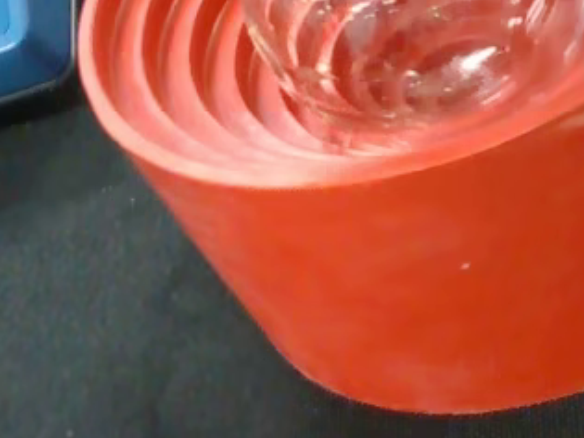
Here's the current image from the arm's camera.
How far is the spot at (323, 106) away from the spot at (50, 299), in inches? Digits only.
2.8
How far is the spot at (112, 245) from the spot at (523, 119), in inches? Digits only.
4.1
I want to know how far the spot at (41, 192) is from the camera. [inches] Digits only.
8.7
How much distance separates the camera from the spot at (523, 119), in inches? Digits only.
4.6
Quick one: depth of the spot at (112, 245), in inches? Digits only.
8.0
